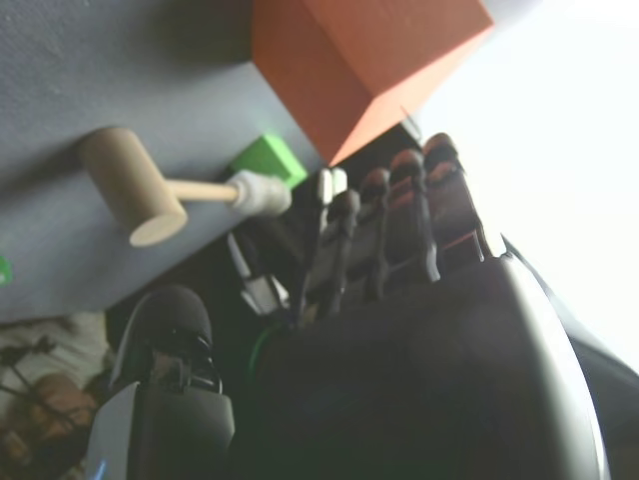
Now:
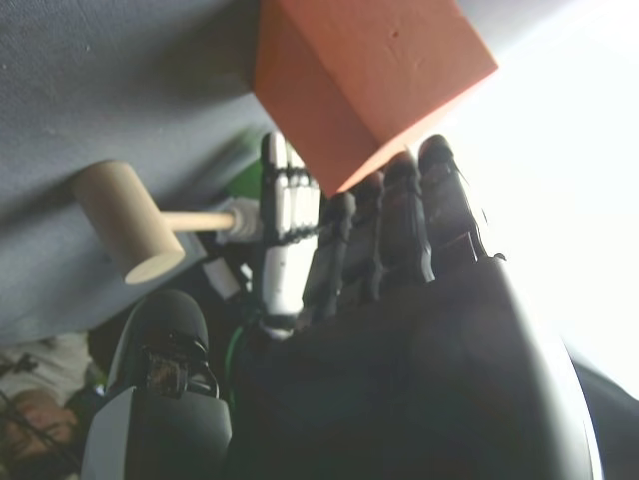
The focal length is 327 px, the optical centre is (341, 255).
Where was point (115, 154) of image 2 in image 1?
[119, 120]
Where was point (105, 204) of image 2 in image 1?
[109, 167]
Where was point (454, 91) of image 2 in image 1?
[448, 46]
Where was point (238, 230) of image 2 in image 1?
[242, 202]
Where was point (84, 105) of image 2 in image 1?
[86, 65]
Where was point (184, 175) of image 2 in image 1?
[188, 148]
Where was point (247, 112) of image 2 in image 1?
[247, 83]
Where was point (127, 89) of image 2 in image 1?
[126, 50]
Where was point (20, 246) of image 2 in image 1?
[32, 213]
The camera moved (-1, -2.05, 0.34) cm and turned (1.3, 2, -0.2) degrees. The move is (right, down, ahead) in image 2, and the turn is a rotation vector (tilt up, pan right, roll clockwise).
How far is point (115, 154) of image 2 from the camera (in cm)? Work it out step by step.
Same point in image 1: (119, 120)
Lens distortion: small
Corrected for the turn = (119, 120) rotated by (-1.3, -2, 0.2) degrees = (105, 125)
Disparity in y = 125 - 154 = -29 px
Pixels from centre = 125 - 255 = -130 px
Depth = (focal length × move down - pixels from centre × move ahead) / disparity = (327 × (-2.05) - (-130) × 0.34) / (-29) = (-670.35 - (-44.2)) / (-29) = -626.15 / (-29) = 21.6 cm
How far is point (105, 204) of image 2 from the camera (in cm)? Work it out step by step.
Same point in image 1: (109, 167)
Lens distortion: small
Corrected for the turn = (109, 167) rotated by (-1.3, -2, 0.2) degrees = (93, 172)
Disparity in y = 172 - 204 = -32 px
Pixels from centre = 172 - 255 = -83 px
Depth = (focal length × move down - pixels from centre × move ahead) / disparity = (327 × (-2.05) - (-83) × 0.34) / (-32) = (-670.35 - (-28.22)) / (-32) = -642.13 / (-32) = 20.1 cm
